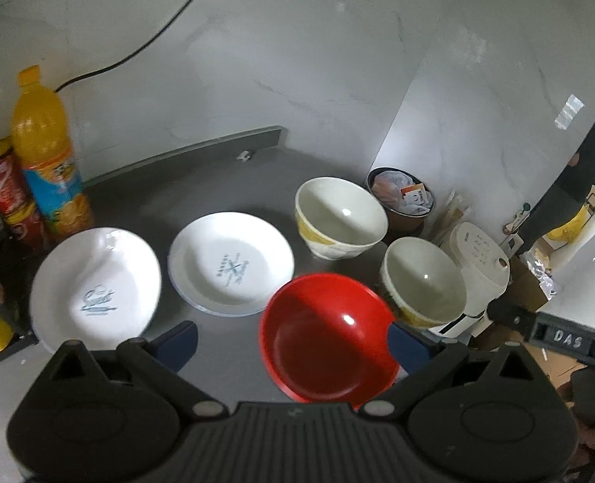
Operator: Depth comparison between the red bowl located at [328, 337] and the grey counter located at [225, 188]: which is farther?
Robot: The grey counter
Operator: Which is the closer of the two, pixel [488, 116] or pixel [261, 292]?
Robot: Pixel [261, 292]
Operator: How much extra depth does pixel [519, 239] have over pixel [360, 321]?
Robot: Approx. 61.1 centimeters
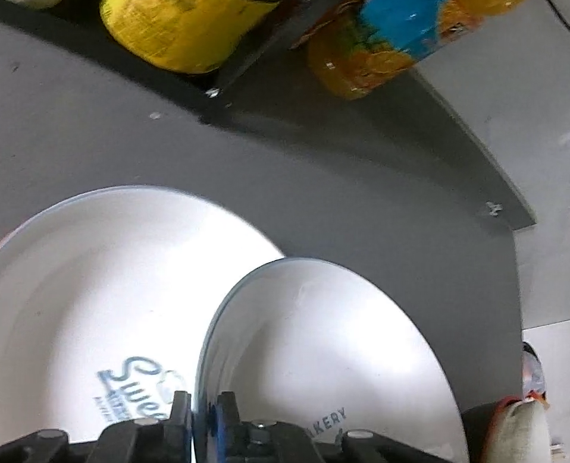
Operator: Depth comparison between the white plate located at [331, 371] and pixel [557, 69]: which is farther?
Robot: Pixel [557, 69]
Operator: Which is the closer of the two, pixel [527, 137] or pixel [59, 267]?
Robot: Pixel [59, 267]
